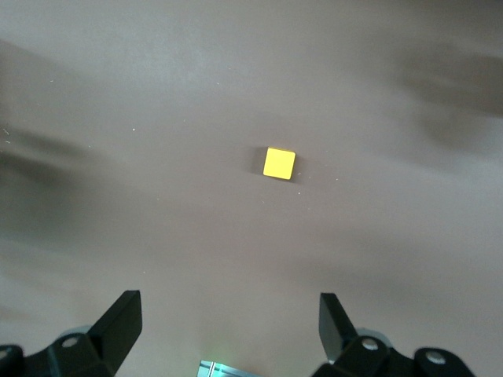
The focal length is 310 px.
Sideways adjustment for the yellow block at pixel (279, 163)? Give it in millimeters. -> right by 63
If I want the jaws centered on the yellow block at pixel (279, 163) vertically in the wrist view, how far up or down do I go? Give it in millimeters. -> up by 61
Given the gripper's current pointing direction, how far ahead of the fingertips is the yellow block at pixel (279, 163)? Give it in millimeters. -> 414
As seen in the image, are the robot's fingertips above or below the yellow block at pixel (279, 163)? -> below
